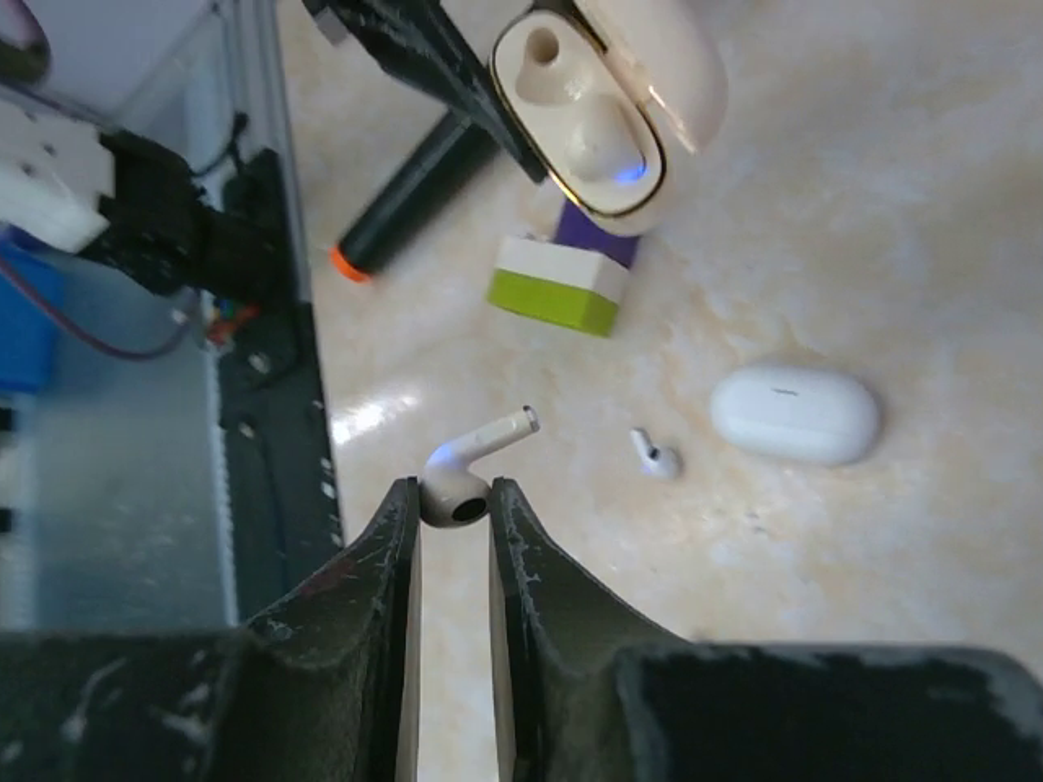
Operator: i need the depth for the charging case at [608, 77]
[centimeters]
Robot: That's 14.4 cm.
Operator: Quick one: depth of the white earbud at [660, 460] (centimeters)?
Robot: The camera is 33.5 cm from the white earbud at [660, 460].
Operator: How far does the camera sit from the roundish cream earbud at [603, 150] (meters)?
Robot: Somewhere near 0.144 m.
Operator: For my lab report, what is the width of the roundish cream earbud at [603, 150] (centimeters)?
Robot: Maybe 1.3 cm.
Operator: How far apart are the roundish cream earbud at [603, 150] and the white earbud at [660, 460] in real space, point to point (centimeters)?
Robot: Best guess: 21.6 cm.
